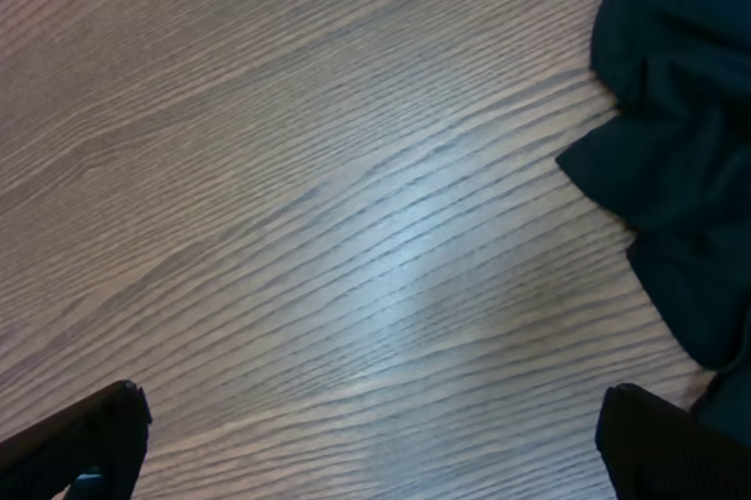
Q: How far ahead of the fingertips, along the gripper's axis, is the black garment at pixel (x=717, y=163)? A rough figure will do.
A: ~17 centimeters
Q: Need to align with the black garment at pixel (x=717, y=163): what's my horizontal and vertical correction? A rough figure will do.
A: Right 17 centimeters; up 0 centimeters
